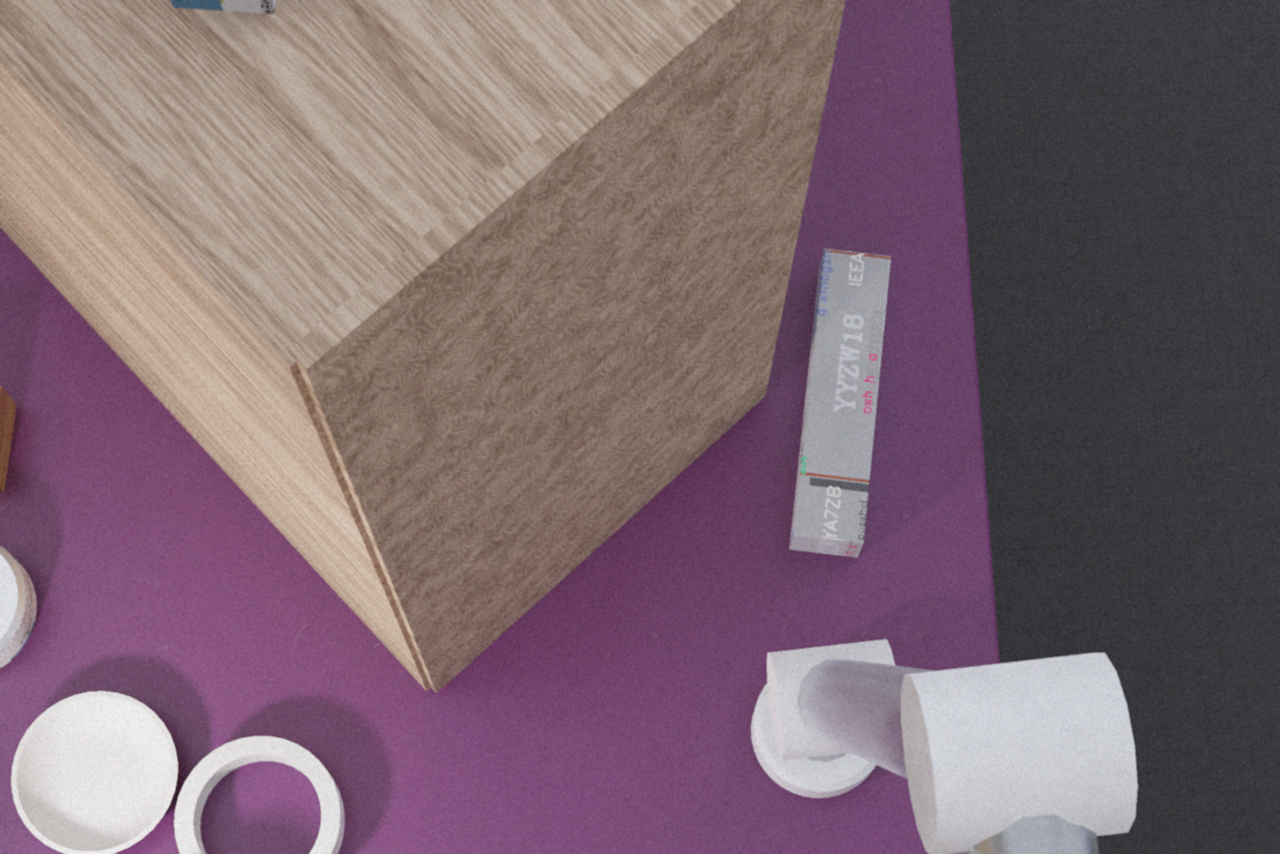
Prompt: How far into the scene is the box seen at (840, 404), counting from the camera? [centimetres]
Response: 141 centimeters.

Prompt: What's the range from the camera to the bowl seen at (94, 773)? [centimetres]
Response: 137 centimeters.

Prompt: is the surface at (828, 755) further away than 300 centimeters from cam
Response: No.

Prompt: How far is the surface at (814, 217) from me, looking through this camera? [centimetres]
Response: 148 centimeters.

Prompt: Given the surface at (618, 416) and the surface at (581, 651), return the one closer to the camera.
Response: The surface at (618, 416).

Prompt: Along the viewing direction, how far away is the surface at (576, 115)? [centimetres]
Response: 83 centimeters.

